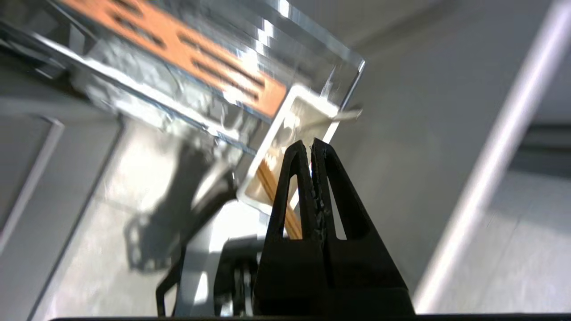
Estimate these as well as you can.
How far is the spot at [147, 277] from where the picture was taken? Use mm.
about 952 millimetres
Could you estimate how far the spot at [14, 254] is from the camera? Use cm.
about 50.1 centimetres
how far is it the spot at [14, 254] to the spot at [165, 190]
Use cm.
about 43.2 centimetres
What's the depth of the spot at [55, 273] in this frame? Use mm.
about 874 millimetres
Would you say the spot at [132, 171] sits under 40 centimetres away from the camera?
no
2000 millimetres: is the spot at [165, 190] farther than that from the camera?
no
